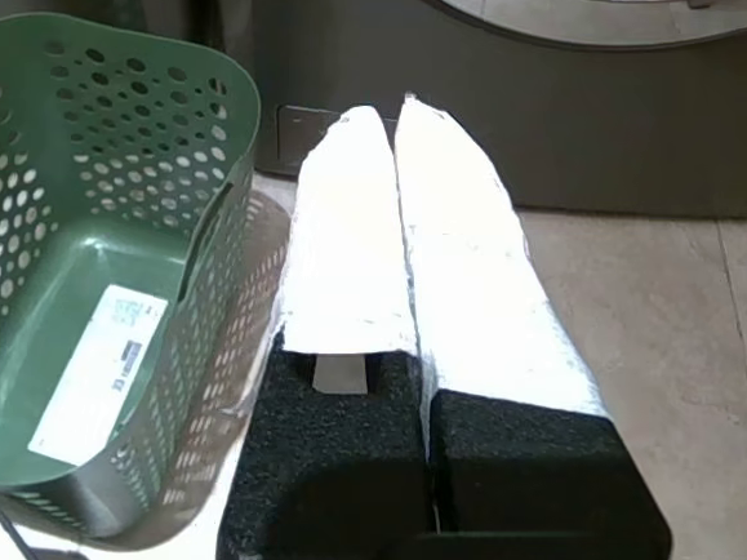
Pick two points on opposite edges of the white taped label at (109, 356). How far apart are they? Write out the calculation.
Real span ≈ 18.9 cm
Edge pixels: (59, 459), (141, 293)
Span in the image = sqrt((141 - 59)^2 + (459 - 293)^2) = 185 px
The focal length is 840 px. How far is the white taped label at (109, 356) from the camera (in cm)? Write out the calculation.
Distance = focal length * real span / span in the image = 840 * 18.9 / 185 = 85.8 cm
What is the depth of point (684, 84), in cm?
79.9
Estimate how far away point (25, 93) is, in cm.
80.1
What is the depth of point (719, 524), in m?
0.819
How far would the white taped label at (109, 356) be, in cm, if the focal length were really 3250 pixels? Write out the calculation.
Distance = focal length * real span / span in the image = 3250 * 18.9 / 185 = 332.0 cm
